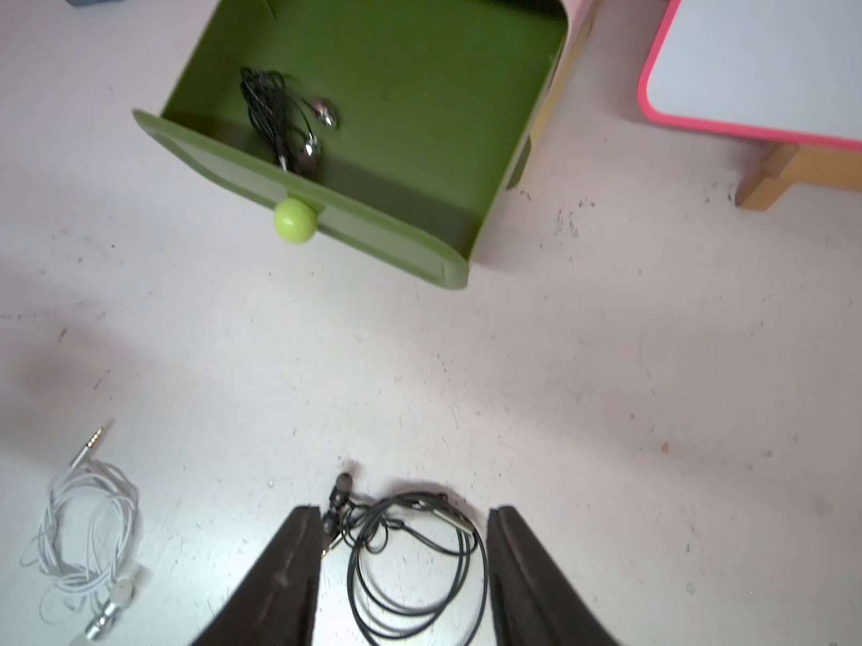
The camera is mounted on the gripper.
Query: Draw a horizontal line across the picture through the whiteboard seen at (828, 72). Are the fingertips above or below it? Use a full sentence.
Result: The fingertips appear below the whiteboard seen at (828, 72) in the picture.
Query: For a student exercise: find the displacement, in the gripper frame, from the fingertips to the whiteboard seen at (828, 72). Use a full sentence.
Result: Using the gripper's own axes, the move from the fingertips to the whiteboard is 25.1 cm to the right, 11.6 cm up and 19.8 cm forward.
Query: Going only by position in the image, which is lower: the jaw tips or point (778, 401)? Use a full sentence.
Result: The jaw tips are lower in the image.
